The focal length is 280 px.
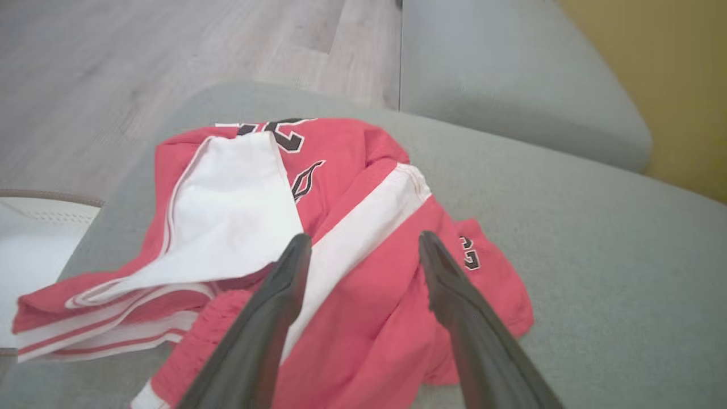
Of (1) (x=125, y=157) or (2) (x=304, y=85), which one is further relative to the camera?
(2) (x=304, y=85)

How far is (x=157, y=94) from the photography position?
31.40 inches

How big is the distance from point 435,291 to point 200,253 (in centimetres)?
14.1

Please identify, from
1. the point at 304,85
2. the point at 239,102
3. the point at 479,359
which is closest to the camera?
the point at 479,359

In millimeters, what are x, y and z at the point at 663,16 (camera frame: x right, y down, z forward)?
(816, -547, 685)

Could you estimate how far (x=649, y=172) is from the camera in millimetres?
661

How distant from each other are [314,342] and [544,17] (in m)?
1.09

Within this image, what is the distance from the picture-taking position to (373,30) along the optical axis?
4.153 ft

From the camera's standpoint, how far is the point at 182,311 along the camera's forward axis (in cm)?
17.8

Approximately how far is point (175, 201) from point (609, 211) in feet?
1.60

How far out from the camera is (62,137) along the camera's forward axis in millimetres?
667

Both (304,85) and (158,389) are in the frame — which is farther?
(304,85)

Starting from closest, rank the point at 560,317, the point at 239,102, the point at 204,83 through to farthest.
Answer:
the point at 560,317 < the point at 239,102 < the point at 204,83

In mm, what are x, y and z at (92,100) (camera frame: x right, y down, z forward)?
(-755, -324, 735)

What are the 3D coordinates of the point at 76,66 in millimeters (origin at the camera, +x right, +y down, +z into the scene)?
(-858, -453, 777)

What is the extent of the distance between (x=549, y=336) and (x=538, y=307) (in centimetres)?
2.6

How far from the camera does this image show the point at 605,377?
0.24 m

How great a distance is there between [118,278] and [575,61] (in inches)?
36.90

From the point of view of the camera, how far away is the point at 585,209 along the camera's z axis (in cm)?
34.7

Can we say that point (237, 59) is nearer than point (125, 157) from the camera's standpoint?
No

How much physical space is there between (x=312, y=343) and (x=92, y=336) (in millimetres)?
142

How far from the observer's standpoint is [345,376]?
0.16m

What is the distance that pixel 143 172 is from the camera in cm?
26.1
